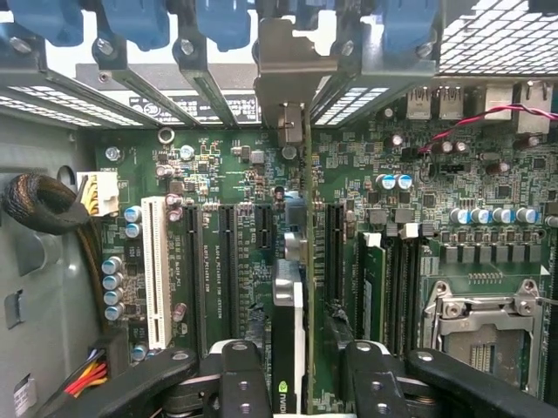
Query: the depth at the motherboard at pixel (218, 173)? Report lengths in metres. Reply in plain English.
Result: The camera is separated from the motherboard at pixel (218, 173) by 0.198 metres.
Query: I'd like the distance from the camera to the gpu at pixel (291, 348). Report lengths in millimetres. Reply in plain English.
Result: The camera sees the gpu at pixel (291, 348) at a depth of 132 millimetres.
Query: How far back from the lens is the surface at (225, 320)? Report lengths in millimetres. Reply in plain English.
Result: The camera is separated from the surface at (225, 320) by 207 millimetres.
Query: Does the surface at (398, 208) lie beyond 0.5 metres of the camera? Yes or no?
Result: no
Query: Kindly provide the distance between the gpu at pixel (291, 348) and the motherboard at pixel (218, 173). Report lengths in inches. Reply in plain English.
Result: From the gpu at pixel (291, 348) to the motherboard at pixel (218, 173) it is 4.2 inches.
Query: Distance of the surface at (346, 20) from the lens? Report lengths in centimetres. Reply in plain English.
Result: Measured from the camera, the surface at (346, 20) is 8.7 centimetres away.
